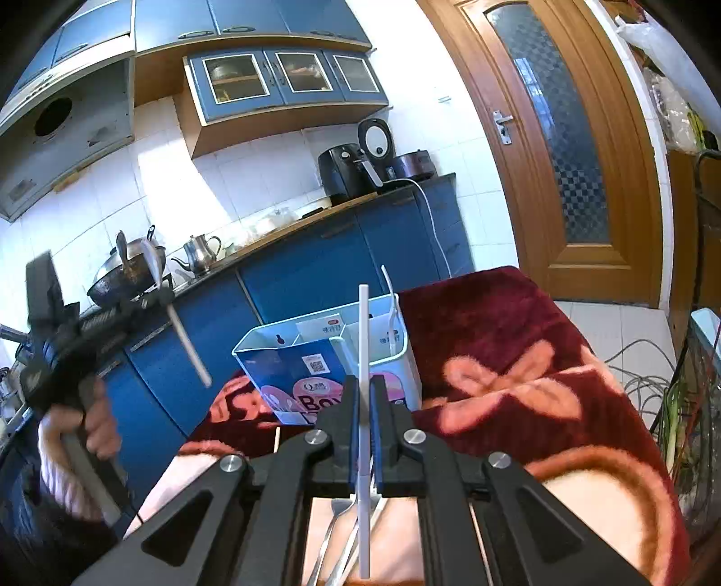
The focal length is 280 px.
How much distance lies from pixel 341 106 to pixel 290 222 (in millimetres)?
689

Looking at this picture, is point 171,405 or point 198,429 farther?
point 171,405

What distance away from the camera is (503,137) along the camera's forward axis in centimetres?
99.8

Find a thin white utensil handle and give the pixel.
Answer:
(364, 384)

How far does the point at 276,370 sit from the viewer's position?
0.268 meters

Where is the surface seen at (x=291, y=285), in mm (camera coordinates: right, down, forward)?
(-207, -83, 798)

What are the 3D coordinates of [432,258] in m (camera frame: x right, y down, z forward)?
(0.334, -0.254, 1.256)

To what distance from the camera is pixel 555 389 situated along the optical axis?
0.209m

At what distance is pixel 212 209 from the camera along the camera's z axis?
1.038m

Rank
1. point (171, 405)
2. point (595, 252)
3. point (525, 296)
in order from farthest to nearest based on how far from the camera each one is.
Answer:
point (595, 252), point (171, 405), point (525, 296)

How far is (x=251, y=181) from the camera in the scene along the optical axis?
3.744 ft

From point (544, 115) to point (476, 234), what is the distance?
2.623ft

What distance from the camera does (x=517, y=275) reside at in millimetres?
441

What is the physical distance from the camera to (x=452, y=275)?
1384 millimetres

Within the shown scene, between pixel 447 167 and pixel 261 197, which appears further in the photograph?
pixel 447 167

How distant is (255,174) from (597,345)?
1750 millimetres

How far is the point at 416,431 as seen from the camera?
0.080m

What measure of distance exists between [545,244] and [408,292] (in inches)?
42.11
